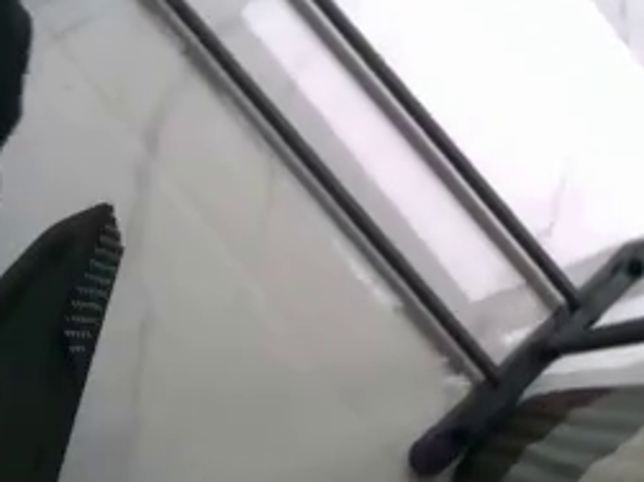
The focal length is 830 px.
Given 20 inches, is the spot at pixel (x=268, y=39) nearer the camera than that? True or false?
False.
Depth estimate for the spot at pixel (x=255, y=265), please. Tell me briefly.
Somewhere near 37.4 inches.
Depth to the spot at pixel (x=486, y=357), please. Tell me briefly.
Approximately 37.9 inches.
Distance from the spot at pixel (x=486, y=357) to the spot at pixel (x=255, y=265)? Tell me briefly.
Somewhere around 11.3 inches.
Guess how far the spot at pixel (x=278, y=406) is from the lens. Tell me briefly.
Around 36.5 inches.
